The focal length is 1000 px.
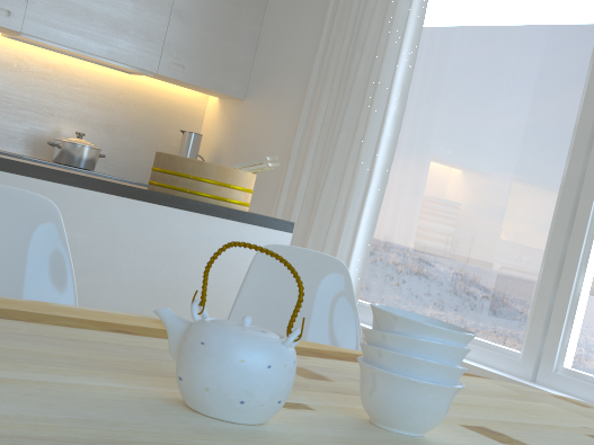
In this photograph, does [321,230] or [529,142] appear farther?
[321,230]

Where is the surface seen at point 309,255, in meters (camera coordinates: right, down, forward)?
(0.03, 0.09, 2.62)

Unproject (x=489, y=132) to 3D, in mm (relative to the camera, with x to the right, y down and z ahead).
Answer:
(839, -394, 4427)

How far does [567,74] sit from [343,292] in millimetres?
1982

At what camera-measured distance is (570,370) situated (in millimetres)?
3889

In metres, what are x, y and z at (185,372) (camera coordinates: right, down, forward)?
(-0.13, 0.18, 1.18)

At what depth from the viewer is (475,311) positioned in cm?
432

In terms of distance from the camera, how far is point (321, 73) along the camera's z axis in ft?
16.9

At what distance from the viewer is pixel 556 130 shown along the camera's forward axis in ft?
13.6

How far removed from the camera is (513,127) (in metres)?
4.33

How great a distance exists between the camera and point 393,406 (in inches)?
52.8

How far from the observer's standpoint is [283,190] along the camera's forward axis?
5.19 metres

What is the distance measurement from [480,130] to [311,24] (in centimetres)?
135

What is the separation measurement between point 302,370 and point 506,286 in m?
2.64

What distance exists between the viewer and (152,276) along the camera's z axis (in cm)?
323

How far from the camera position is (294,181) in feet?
16.9

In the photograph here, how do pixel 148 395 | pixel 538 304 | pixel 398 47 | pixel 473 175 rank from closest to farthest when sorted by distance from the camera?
pixel 148 395 → pixel 538 304 → pixel 473 175 → pixel 398 47

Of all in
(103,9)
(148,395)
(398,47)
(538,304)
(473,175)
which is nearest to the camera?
(148,395)

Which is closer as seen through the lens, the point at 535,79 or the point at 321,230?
the point at 535,79

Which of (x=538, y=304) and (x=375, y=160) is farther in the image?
(x=375, y=160)

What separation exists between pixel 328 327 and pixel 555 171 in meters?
1.86

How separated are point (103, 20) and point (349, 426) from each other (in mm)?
4173

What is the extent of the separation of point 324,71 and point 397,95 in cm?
57
